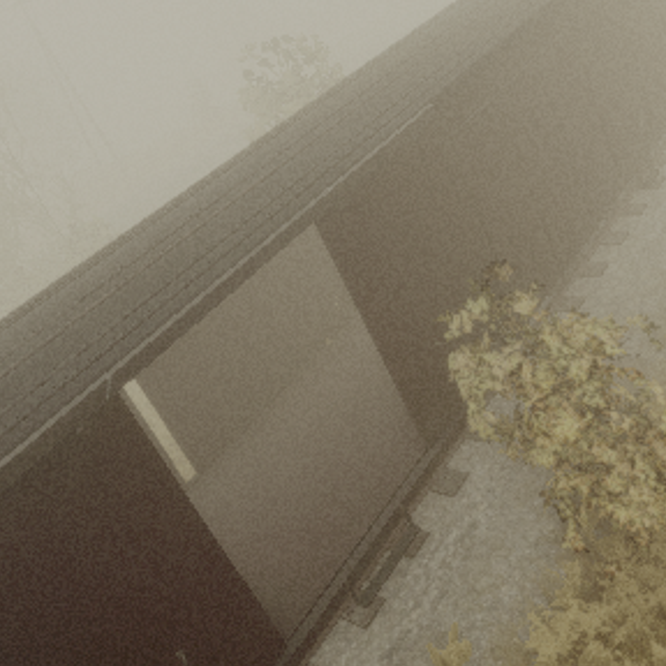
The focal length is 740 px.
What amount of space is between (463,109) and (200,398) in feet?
18.3

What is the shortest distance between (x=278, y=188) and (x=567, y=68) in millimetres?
6056

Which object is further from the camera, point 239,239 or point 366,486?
point 366,486

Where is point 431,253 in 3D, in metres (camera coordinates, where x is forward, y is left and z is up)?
(9.20, -1.24, 1.06)

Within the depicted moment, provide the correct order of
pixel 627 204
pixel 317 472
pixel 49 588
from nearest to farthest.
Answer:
pixel 49 588 → pixel 317 472 → pixel 627 204

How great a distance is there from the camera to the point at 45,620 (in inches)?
242

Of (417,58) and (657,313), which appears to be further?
(657,313)

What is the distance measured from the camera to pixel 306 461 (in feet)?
33.7

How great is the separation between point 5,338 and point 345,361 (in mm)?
5700

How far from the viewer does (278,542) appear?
9.23 meters

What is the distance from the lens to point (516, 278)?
1059 cm

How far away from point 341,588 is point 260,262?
3.59 m

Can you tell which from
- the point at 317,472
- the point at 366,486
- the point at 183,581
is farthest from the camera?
the point at 317,472

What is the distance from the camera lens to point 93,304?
7.24 meters

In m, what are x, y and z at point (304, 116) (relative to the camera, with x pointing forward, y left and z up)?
(10.34, 0.41, 3.17)

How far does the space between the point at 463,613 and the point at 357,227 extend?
462cm

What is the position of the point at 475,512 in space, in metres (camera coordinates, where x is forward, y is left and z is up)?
(10.08, -1.87, -2.25)

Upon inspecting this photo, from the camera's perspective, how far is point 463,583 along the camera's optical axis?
9.38 m

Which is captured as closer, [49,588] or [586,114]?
[49,588]

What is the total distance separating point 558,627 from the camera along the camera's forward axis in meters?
8.38

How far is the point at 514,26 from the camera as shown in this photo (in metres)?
10.4
